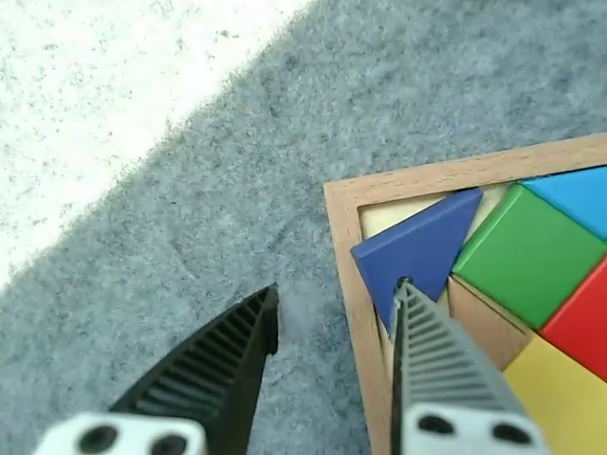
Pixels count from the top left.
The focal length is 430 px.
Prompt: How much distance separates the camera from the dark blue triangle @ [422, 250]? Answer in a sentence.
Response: Relative to the camera, the dark blue triangle @ [422, 250] sits at a depth of 14.1 cm.

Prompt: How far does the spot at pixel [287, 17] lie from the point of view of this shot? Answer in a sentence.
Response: The spot at pixel [287, 17] is at a depth of 14.6 cm.

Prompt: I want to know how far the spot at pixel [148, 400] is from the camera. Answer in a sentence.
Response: The image puts the spot at pixel [148, 400] at a depth of 8.3 cm.

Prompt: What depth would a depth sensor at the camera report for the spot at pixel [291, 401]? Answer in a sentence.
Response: The camera is separated from the spot at pixel [291, 401] by 16.9 cm.

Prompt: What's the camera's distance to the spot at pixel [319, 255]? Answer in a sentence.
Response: Seen from the camera, the spot at pixel [319, 255] lies at a depth of 15.8 cm.

